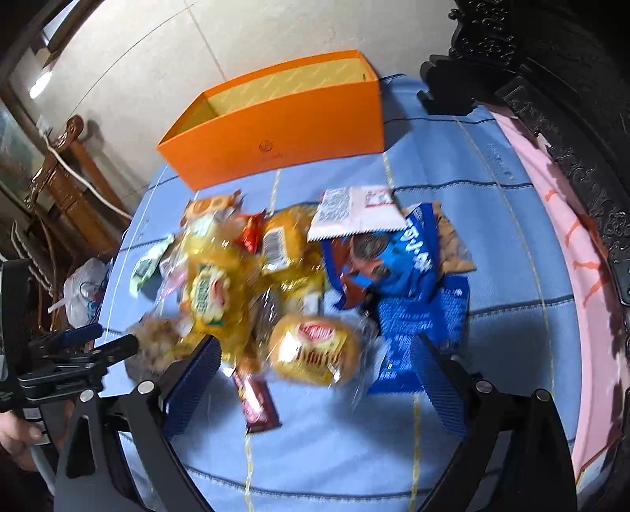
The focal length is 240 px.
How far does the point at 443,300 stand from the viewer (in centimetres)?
18.1

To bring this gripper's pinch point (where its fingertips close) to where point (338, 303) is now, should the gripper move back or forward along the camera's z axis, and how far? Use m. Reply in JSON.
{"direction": "forward", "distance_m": 0.057}

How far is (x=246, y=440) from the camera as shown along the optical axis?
0.614 ft

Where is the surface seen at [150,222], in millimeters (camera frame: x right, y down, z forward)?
(-321, -90, 383)

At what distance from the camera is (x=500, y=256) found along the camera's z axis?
0.20 metres

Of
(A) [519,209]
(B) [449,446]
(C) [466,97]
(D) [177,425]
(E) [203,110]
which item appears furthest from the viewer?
(E) [203,110]

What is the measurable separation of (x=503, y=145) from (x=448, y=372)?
1.299 feet

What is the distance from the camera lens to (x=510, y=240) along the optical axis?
209 millimetres

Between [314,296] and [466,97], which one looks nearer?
[314,296]

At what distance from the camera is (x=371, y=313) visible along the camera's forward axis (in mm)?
204

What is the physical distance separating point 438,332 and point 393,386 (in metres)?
0.05

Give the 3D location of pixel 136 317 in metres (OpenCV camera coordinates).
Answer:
(-0.276, 0.074, 0.291)

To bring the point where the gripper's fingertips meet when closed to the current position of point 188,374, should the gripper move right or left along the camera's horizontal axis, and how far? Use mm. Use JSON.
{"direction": "left", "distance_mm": 50}

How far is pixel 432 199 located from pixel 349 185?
10.5 centimetres

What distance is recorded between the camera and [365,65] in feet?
0.85

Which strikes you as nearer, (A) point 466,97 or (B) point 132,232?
(A) point 466,97

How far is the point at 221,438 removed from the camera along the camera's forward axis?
0.19m

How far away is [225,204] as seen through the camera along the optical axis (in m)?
0.31

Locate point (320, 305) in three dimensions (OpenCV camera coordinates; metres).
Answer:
(0.004, 0.035, 0.234)

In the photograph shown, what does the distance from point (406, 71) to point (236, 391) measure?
58.6cm

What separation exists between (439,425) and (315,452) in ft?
0.36

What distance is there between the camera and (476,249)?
0.709 feet

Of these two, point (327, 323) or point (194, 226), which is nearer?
point (327, 323)

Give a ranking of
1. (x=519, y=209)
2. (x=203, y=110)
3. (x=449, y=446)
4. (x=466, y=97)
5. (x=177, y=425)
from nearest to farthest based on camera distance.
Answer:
(x=177, y=425)
(x=449, y=446)
(x=519, y=209)
(x=466, y=97)
(x=203, y=110)

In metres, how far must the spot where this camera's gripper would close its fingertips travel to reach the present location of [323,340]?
0.05

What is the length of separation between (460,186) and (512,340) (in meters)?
0.19

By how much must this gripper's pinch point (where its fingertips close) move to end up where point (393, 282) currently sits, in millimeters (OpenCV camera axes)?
(56, -26, 44)
